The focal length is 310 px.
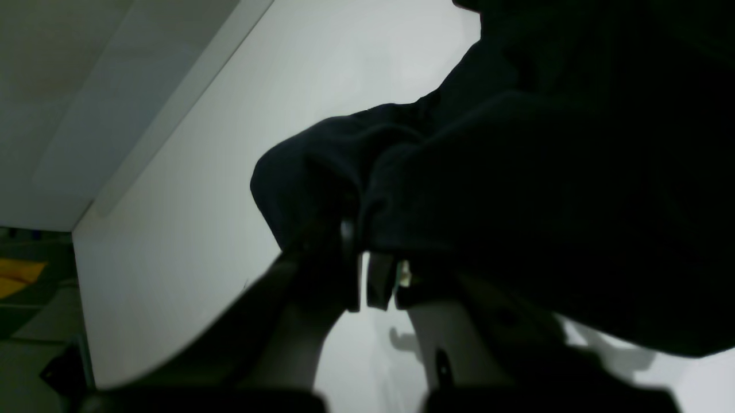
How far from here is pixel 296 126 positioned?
0.35 m

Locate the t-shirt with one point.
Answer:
[545,199]
